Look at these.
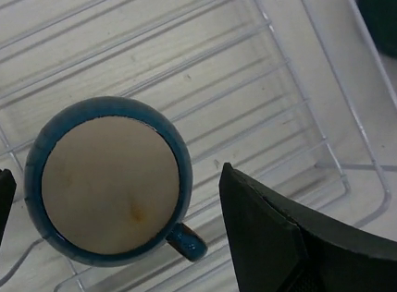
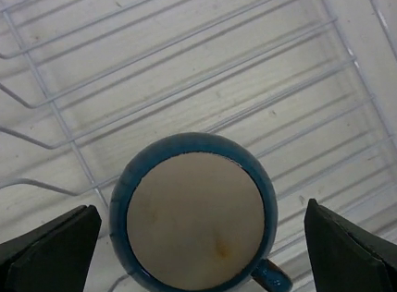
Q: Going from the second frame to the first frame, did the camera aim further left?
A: no
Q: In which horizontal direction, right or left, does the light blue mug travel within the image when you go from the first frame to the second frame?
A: right
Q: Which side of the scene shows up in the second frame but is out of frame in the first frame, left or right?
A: left
